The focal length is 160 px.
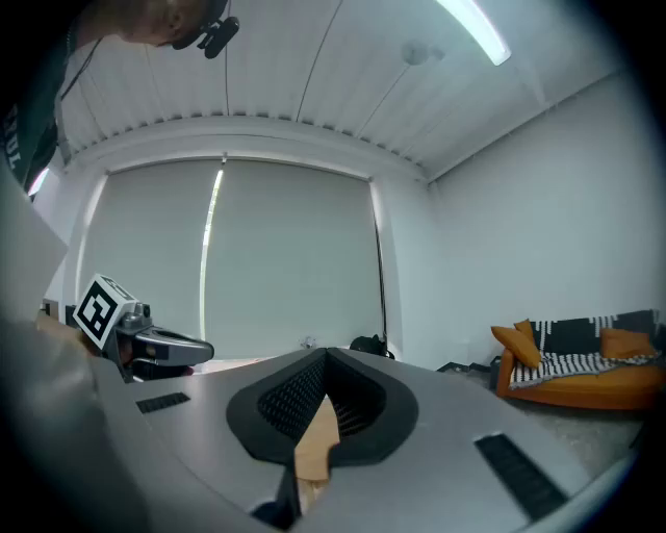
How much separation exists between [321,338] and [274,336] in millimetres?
412

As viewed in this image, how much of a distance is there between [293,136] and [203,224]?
4.011 ft

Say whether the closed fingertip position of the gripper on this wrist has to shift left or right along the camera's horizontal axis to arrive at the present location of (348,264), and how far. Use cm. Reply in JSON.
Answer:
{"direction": "right", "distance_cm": 20.0}

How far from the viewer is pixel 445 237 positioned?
1861mm

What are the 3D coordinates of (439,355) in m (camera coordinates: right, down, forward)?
(1.358, 1.032, 1.552)

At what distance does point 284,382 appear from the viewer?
70mm

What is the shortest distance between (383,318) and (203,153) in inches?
101.03

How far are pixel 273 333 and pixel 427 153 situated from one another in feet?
9.405

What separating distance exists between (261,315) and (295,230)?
799mm

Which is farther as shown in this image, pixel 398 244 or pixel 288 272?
pixel 398 244

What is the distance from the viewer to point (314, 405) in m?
0.085

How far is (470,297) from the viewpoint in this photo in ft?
5.029

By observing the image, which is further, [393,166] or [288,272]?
[393,166]

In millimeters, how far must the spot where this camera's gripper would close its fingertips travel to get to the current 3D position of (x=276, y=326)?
1257

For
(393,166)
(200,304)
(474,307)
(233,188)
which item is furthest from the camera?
(393,166)

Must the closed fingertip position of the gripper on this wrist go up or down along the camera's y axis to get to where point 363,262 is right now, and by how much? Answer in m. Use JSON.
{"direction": "up", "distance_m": 0.142}

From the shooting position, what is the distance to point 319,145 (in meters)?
1.427

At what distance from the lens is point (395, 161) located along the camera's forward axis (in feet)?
5.674

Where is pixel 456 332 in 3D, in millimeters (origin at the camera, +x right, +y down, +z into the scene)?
(1683, 810, 1660)

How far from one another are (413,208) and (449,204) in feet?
2.048

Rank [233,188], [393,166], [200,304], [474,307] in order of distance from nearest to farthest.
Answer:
[200,304] < [233,188] < [474,307] < [393,166]

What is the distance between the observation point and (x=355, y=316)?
150.5 centimetres

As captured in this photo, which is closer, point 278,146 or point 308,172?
point 278,146

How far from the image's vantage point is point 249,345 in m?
1.115

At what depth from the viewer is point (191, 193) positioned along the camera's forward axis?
1.082m

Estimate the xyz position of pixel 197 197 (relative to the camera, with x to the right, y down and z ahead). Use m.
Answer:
(-1.192, -0.672, 1.098)

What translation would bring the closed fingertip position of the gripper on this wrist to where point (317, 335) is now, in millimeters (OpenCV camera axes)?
(-90, 524, 1236)
